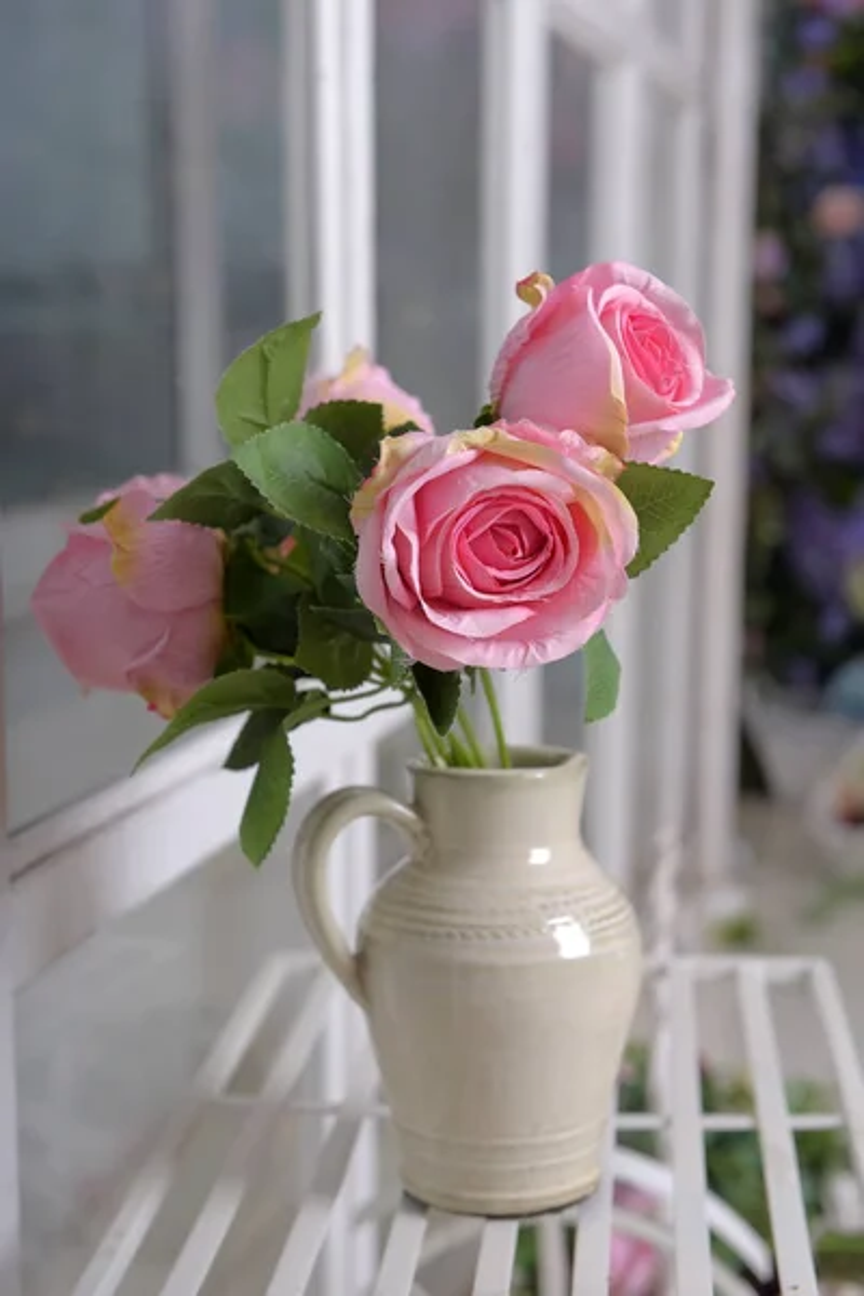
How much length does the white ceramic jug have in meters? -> 0.197 m, roughly.
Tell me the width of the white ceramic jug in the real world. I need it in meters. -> About 0.127 m.
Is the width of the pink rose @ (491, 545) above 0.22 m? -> no
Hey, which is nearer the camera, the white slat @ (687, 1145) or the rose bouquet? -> The rose bouquet, it seems.
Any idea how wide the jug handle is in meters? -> Just about 0.056 m.
